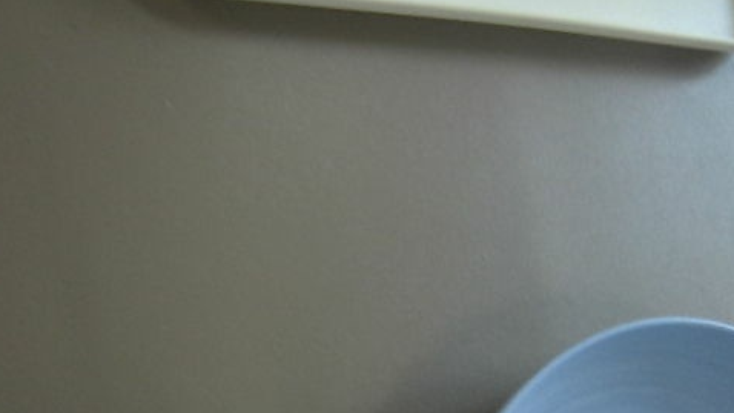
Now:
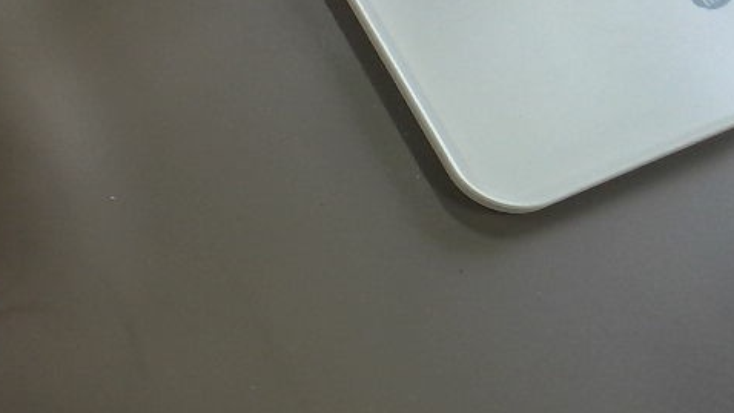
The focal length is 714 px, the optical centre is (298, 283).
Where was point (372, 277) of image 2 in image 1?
out of view
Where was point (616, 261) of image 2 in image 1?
[294, 111]
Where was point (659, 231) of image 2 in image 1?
[368, 102]
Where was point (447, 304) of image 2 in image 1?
[29, 59]
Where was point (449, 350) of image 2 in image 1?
out of view
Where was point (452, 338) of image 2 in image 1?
[9, 102]
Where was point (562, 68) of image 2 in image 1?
out of view
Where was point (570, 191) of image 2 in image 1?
out of view
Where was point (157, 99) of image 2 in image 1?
out of view
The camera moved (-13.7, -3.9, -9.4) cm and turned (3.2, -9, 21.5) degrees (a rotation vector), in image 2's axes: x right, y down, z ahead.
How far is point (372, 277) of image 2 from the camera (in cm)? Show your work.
Match in image 1: out of view, so can't triangulate
Depth ≈ 33.8 cm
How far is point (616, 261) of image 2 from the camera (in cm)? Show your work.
Match in image 1: (294, 111)
Lens distortion: small
With the camera's turn undone = (294, 111) rotated by (-3.2, 9, -21.5) degrees = (348, 144)
Parallax in x = 348 - 616 = -268 px
Pixels from centre = 348 - 298 = 50 px
Depth = (focal length * move right - pixels from centre * move ahead) / parallax = (714 * (-13.7) - 50 * (-9.4)) / (-268) = (-9781.8 - (-470)) / (-268) = -9311.8 / (-268) = 34.7 cm
